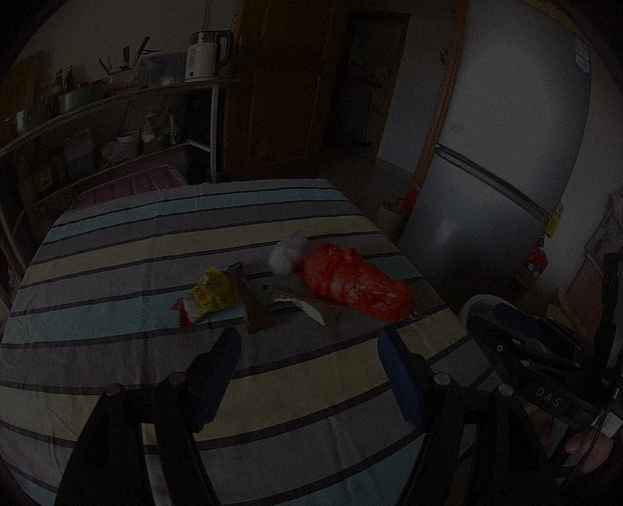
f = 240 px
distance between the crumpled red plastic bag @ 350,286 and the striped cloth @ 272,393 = 4.3 inches
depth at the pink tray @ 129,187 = 29.0 inches
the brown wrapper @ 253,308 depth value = 8.0 inches
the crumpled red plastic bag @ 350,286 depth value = 8.0 inches
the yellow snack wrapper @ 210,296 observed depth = 7.7 inches
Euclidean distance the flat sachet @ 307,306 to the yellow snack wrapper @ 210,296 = 3.5 inches
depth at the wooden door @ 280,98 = 43.2 inches
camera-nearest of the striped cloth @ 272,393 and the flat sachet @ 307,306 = the striped cloth
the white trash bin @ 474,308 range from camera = 13.7 inches
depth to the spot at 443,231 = 30.3 inches
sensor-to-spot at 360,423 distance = 6.0 inches
